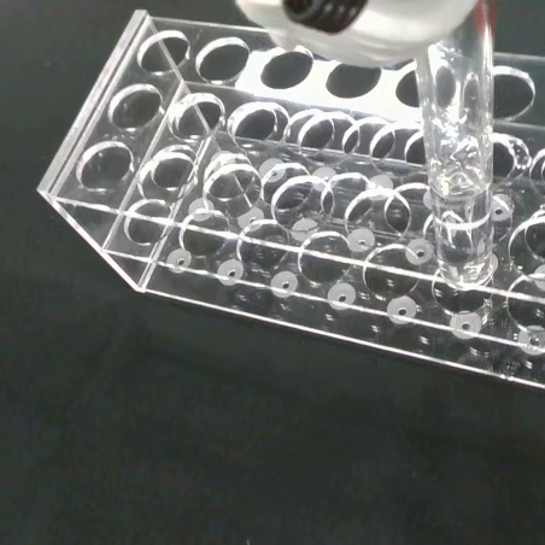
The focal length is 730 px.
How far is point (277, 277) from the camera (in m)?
0.282
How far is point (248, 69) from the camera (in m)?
0.258
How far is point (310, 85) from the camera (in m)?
0.252
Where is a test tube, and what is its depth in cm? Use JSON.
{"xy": [455, 66], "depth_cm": 15.0}
